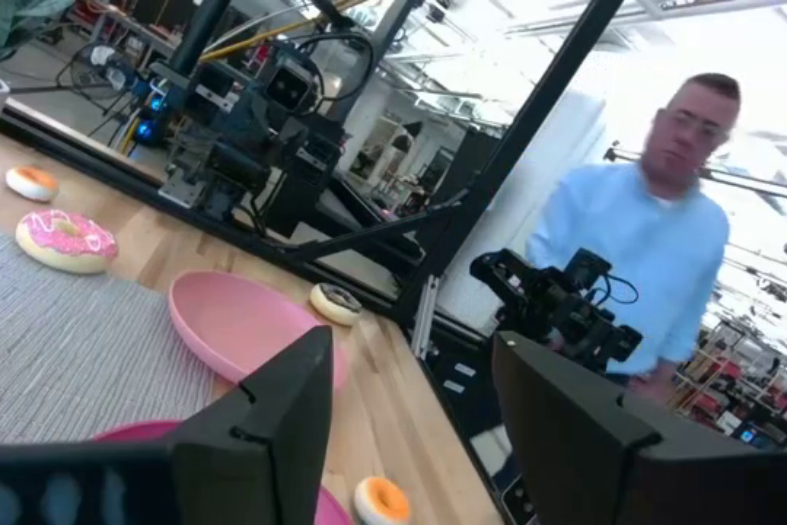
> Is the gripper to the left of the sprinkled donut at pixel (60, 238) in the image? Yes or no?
No
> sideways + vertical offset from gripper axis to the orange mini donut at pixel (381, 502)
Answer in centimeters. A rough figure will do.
left: 1, down: 23
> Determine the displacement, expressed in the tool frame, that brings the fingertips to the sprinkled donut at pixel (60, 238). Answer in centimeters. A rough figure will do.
left: 29, down: 6, forward: 29
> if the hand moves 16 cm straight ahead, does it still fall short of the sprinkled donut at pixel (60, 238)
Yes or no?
Yes
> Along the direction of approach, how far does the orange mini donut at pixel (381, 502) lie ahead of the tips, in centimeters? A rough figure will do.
17
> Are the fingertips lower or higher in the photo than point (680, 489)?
Higher
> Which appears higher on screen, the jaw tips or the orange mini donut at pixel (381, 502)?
The jaw tips
